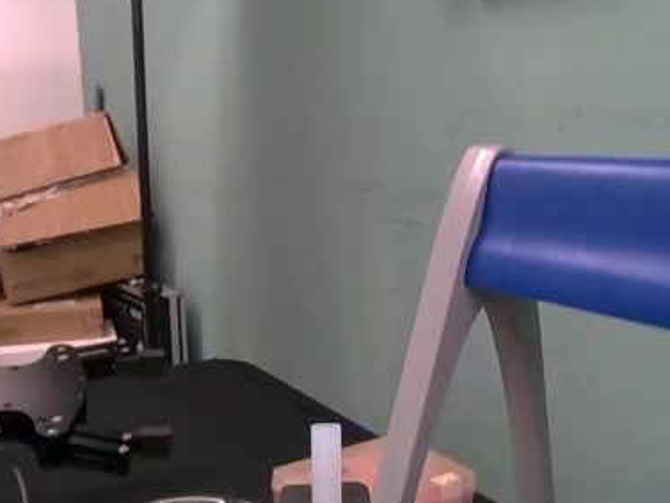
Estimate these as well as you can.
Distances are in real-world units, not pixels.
**What's the as-the-crow-flies distance from pixel (644, 354) to pixel (263, 66)? Reply in plain English.**
The real-world distance between pixel (644, 354) and pixel (263, 66) is approximately 0.888 m.

**What's the as-the-crow-flies distance from pixel (560, 457) to pixel (434, 354)? Reply in plain English.**
The real-world distance between pixel (560, 457) and pixel (434, 354) is approximately 0.562 m.

**What's the as-the-crow-flies distance from pixel (466, 180) to pixel (311, 418)? Reply in plain English.**
The real-world distance between pixel (466, 180) and pixel (311, 418) is approximately 0.399 m.

